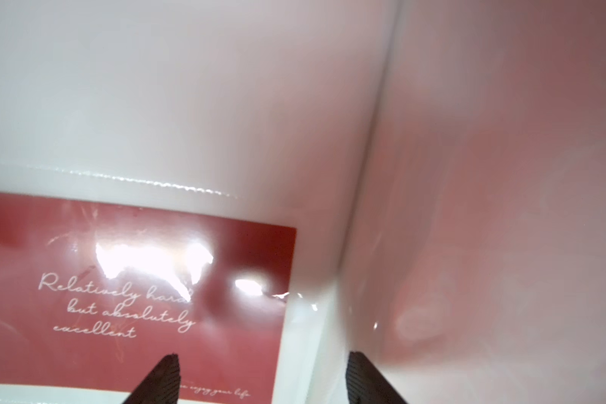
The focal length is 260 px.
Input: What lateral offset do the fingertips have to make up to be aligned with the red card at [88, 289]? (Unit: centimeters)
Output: 7.9 centimeters left
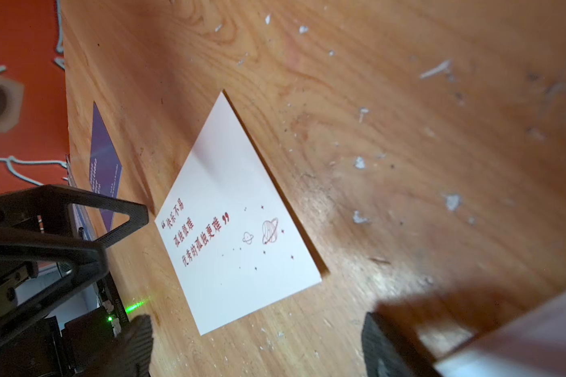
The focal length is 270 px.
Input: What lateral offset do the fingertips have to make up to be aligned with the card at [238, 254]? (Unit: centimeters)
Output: 1.3 centimeters left
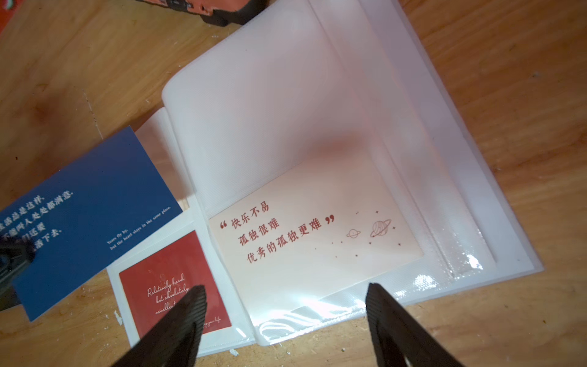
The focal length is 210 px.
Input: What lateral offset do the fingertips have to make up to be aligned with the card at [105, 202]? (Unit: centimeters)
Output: 17.8 centimeters left
